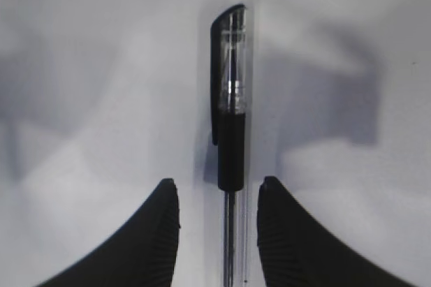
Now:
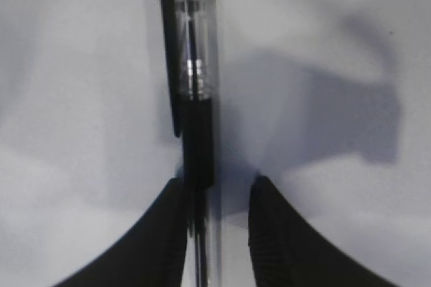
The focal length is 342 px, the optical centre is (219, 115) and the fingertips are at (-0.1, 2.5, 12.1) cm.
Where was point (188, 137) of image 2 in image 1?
[223, 146]
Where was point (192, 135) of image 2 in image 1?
[226, 144]
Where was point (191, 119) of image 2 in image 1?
[228, 130]
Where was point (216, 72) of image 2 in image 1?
[250, 89]
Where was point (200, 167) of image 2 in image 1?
[232, 171]
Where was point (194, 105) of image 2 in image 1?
[231, 118]
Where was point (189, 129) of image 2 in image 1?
[224, 139]
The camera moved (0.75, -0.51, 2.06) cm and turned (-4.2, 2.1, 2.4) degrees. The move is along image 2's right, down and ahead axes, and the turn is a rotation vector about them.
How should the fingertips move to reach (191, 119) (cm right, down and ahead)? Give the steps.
Match in image 1: (228, 130)
Lens distortion: small
With the camera's turn undone = (228, 130) rotated by (4.2, -2.1, -2.4) degrees = (216, 105)
Disparity in x = 216 - 191 = 25 px
Pixels from centre = 216 - 219 = -3 px
Depth = (focal length * move right - pixels from centre * move ahead) / disparity = (342 * 0.75 - (-3) * 2.06) / 25 = (256.5 - (-6.18)) / 25 = 262.68 / 25 = 10.5 cm
Right of the camera = (x - centre x) * depth / focal length = (191 - 219) * 10.5 / 342 = -0.9 cm
Down from the camera = (y - centre y) * depth / focal length = (119 - 115) * 10.5 / 342 = 0.1 cm
Offset = (right, down, depth) - fingertips = (-0.9, 0.1, 10.5) - (-0.1, 2.5, 12.1) = (-0.8, -2.4, -1.6) cm
Would closing now pinch that exact spot? no
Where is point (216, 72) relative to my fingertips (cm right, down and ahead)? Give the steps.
Match in image 1: (250, 89)
Lens distortion: small
With the camera's turn undone = (250, 89) rotated by (4.2, -2.1, -2.4) degrees = (236, 63)
Disparity in x = 236 - 216 = 20 px
Pixels from centre = 236 - 219 = 17 px
Depth = (focal length * move right - pixels from centre * move ahead) / disparity = (342 * 0.75 - 17 * 2.06) / 20 = (256.5 - 35.02) / 20 = 221.48 / 20 = 11.1 cm
Right of the camera = (x - centre x) * depth / focal length = (216 - 219) * 11.1 / 342 = -0.1 cm
Down from the camera = (y - centre y) * depth / focal length = (72 - 115) * 11.1 / 342 = -1.4 cm
Offset = (right, down, depth) - fingertips = (-0.1, -1.4, 11.1) - (-0.1, 2.5, 12.1) = (0.0, -3.9, -1.0) cm
Would closing now pinch that exact spot? no
